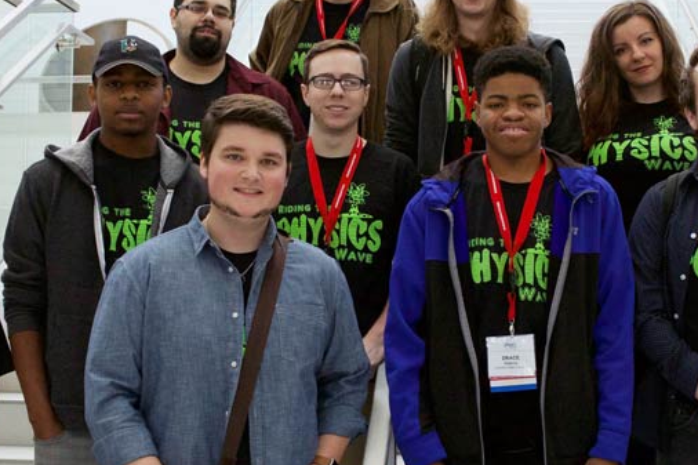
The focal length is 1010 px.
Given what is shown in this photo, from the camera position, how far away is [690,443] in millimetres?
2583

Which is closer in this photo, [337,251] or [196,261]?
[196,261]

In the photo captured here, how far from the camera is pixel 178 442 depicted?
7.44 ft

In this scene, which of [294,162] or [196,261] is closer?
[196,261]

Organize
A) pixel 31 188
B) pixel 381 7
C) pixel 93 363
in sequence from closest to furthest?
pixel 93 363 → pixel 31 188 → pixel 381 7

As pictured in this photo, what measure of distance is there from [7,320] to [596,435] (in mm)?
1620

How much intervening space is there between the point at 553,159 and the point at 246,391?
108cm

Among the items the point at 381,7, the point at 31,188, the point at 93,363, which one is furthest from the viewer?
the point at 381,7

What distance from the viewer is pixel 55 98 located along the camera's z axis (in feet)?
19.8

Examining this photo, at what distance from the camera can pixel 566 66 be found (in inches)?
125

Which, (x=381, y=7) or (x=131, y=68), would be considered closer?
(x=131, y=68)

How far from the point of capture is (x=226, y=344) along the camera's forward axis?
2.30 metres

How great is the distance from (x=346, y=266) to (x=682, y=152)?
1.10 m

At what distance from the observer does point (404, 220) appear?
266cm

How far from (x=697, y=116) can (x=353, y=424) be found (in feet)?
4.29

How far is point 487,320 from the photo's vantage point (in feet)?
8.48

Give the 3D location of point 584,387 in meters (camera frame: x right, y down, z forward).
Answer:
(0.59, 0.39, 2.51)

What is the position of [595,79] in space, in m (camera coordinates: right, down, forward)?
(0.82, -0.51, 3.34)

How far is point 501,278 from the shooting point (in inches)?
102

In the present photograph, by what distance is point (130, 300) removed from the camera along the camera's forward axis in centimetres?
232

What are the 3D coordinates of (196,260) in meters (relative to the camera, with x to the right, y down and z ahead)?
(-0.35, 0.06, 2.37)

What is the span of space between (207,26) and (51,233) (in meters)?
1.11

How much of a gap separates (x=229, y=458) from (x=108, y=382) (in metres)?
0.32
